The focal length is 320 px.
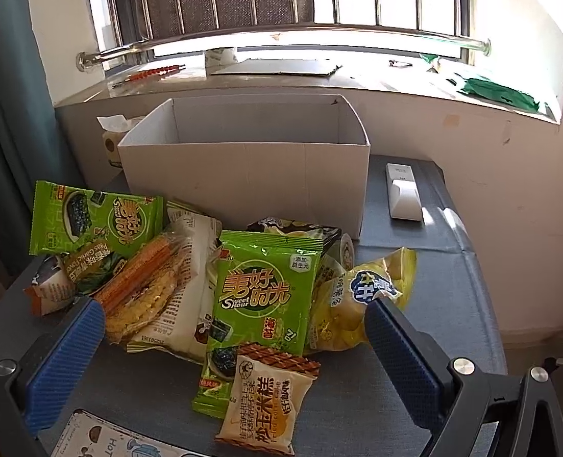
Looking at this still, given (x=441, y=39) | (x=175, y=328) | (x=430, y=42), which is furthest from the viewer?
(x=430, y=42)

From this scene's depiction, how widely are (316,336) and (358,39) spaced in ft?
3.183

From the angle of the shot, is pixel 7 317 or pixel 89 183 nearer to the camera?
pixel 7 317

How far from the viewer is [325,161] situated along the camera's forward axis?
1.020ft

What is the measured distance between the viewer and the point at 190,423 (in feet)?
0.663

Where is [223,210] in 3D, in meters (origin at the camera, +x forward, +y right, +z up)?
(0.368, -0.069, 0.021)

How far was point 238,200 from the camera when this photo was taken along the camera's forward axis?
35.5 cm

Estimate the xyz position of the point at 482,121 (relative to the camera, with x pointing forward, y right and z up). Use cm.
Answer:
(47.5, 38.5, 18.7)

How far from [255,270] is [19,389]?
0.606 feet

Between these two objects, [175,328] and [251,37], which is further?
[251,37]

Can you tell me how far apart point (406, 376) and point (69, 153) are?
847 millimetres

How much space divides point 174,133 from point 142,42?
2.269 feet

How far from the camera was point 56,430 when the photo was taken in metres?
0.171

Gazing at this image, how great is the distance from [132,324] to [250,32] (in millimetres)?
931

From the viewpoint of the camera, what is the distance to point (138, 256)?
26.3 centimetres

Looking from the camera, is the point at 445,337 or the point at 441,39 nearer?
the point at 445,337

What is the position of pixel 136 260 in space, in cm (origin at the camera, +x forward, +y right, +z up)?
(25.8, -12.8, -3.0)

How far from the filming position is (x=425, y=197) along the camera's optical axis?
439 mm

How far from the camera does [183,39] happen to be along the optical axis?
2.853 ft

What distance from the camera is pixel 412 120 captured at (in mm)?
507

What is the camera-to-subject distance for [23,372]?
0.054m

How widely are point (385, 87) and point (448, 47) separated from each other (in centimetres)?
63.6

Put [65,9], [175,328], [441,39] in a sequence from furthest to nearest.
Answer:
1. [441,39]
2. [65,9]
3. [175,328]
